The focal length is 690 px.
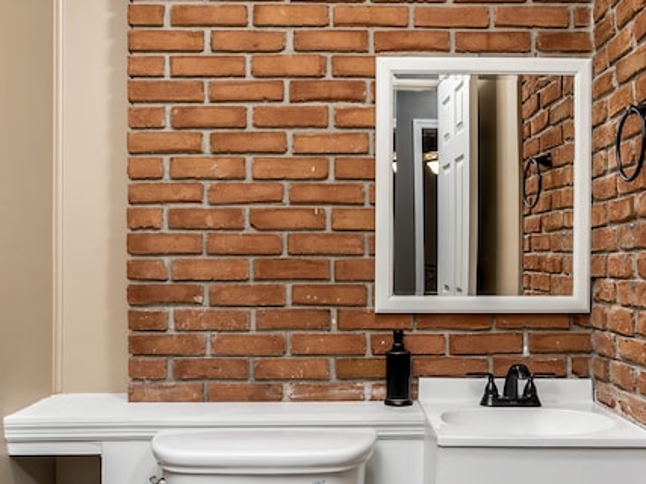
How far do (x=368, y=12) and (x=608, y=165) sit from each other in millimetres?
773

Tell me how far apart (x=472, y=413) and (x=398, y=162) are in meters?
0.70

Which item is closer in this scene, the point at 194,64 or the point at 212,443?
the point at 212,443

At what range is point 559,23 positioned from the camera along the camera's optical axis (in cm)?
189

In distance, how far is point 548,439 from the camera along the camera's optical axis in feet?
4.57

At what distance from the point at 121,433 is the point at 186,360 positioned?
279mm

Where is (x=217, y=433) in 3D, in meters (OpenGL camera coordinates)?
(-0.25, -0.45, -1.63)

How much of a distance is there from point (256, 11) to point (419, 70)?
478mm

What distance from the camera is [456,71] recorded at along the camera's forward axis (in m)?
1.89

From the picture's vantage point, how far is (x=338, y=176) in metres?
1.91

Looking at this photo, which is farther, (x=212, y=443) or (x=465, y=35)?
(x=465, y=35)

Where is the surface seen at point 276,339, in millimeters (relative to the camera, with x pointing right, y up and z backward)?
(-128, -271, -1904)

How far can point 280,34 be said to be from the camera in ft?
6.32

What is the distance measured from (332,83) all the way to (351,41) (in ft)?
0.42

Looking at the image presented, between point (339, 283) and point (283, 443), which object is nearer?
point (283, 443)

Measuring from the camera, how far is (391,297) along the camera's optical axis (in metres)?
1.88

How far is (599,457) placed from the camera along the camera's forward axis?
1.39 metres

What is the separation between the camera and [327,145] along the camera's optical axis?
191 cm

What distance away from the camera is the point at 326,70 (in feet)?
6.29

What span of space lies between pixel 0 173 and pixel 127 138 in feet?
1.14

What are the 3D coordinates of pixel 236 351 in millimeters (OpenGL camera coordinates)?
(-236, -303, -1906)
